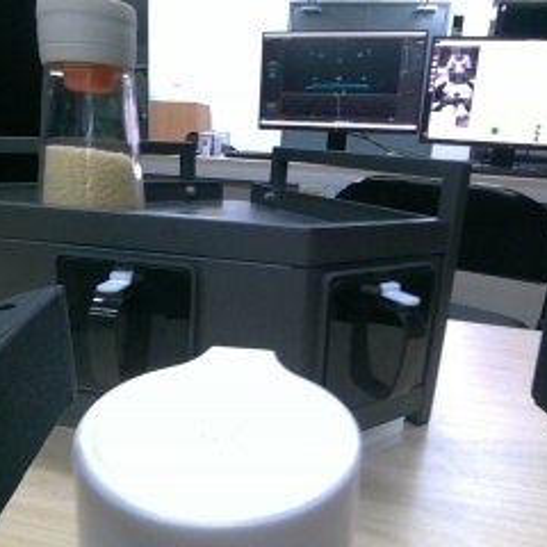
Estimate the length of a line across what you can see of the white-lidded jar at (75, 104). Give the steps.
Real span ≈ 5.4 cm
Opposite edges: (43, 105), (136, 104)
Apparent span = √((136 - 43)² + (105 - 104)²) = 93 px
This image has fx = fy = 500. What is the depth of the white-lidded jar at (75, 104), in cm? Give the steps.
Distance = focal length · real span / apparent span = 500 · 5.4 / 93 = 29.0 cm
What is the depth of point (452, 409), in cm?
32.5
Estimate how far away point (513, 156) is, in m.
1.75
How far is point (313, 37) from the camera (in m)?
1.86
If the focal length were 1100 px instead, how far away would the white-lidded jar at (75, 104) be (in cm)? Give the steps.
Distance = focal length · real span / apparent span = 1100 · 5.4 / 93 = 63.9 cm
